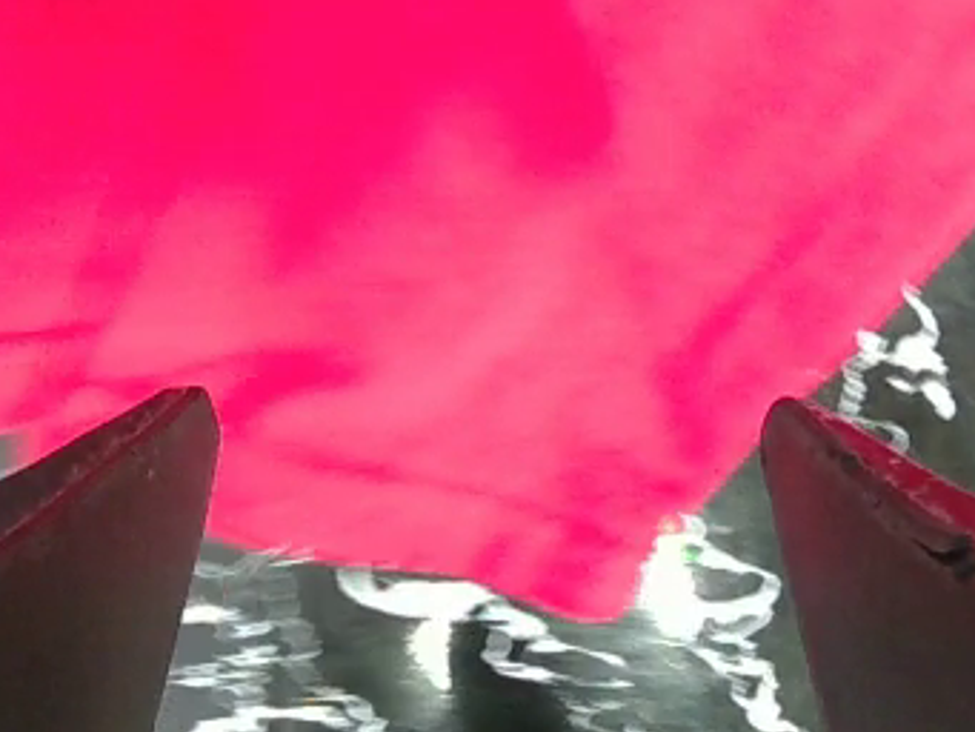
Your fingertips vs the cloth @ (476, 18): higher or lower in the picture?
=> lower
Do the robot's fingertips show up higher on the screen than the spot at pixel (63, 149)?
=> no
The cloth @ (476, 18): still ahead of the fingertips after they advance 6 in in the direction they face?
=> no
